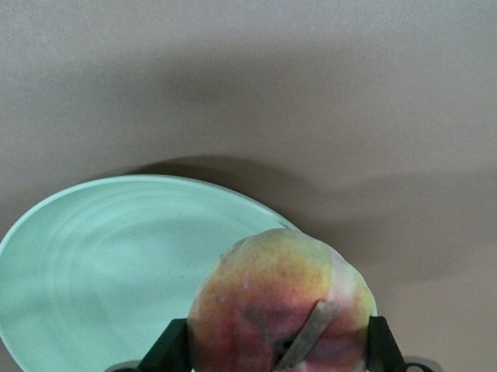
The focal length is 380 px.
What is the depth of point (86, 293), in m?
0.247
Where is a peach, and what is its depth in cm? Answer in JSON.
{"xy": [255, 303], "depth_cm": 12.7}
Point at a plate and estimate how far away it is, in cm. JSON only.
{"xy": [108, 261], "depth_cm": 23.6}
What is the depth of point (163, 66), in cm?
19.2
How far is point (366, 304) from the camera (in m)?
0.143
